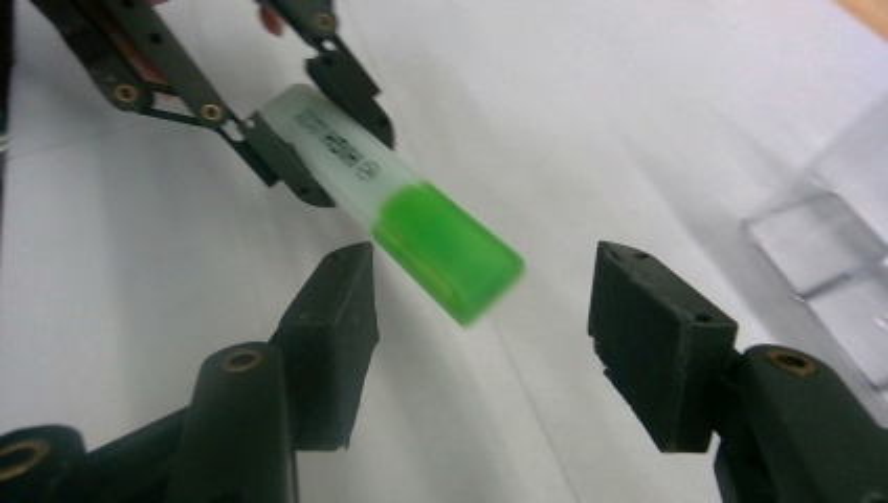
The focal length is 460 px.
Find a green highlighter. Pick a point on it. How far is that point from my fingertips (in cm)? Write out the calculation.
Where the fingertips would meet: at (479, 277), depth ~ 11.2 cm
Green highlighter: at (451, 254), depth ~ 12.3 cm
Ahead = object depth - fingertip depth = 12.3 - 11.2 = 1.1 cm
Right of the fingertips ~ -0.7 cm
Down from the fingertips ~ -0.6 cm
Total distance = sqrt(ahead**2 + right**2 + down**2) = sqrt(1.1**2 + (-0.7)**2 + (-0.6)**2) = 1.4 cm
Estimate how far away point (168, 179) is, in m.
0.23
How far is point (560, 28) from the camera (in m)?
0.28
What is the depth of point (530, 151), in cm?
23.8
